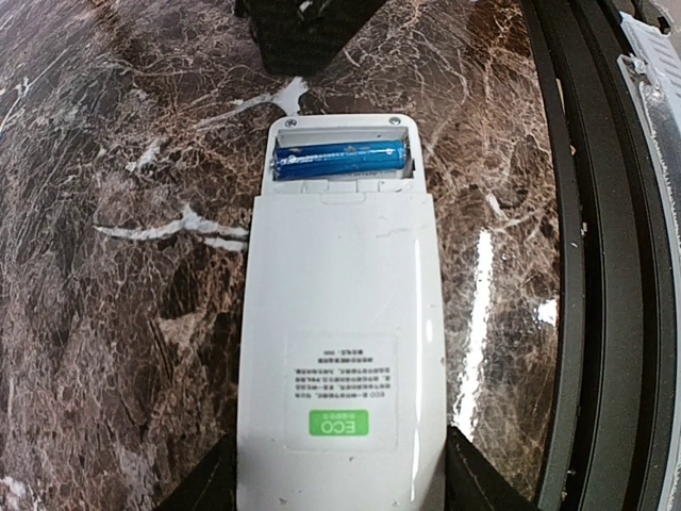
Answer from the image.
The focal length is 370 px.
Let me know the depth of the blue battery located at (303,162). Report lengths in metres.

0.115 metres

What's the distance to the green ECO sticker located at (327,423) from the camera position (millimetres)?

84 millimetres

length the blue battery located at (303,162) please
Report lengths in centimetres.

4.2 centimetres

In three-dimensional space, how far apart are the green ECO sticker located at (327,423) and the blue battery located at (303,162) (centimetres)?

7.8 centimetres

